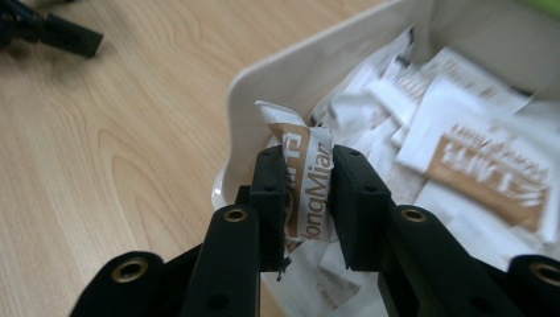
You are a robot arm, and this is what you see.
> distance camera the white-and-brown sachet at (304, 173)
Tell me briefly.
Depth: 3.6 inches.
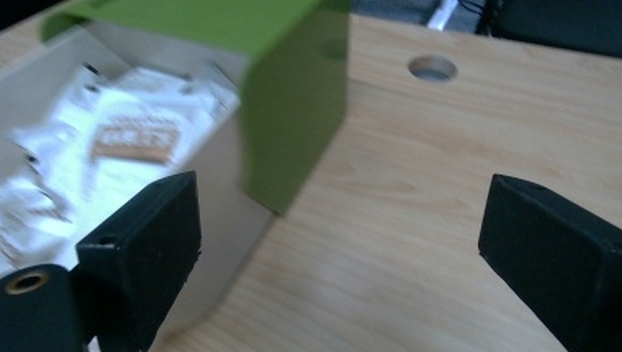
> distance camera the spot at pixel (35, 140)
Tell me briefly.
Depth: 7.4 inches.
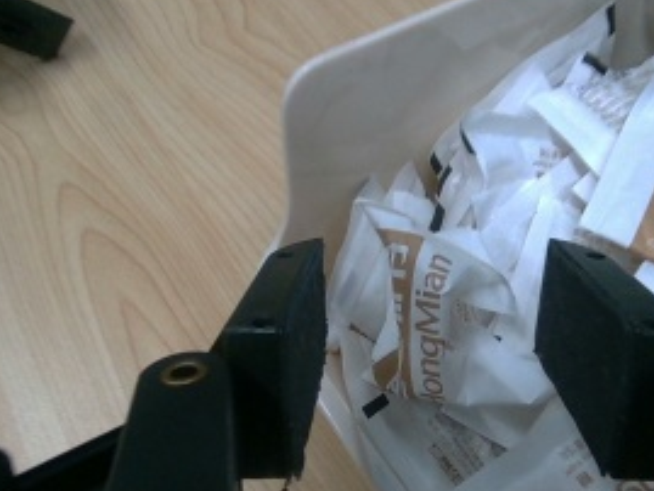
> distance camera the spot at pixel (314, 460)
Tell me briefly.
Depth: 6.8 inches.
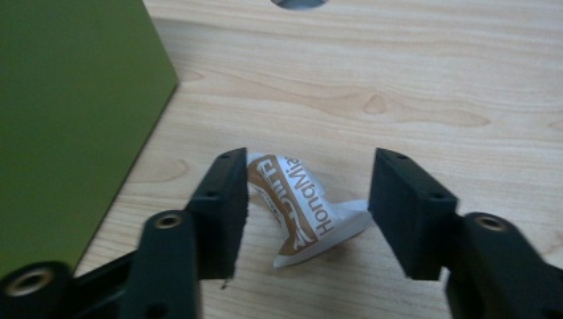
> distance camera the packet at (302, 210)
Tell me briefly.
Depth: 4.3 inches.
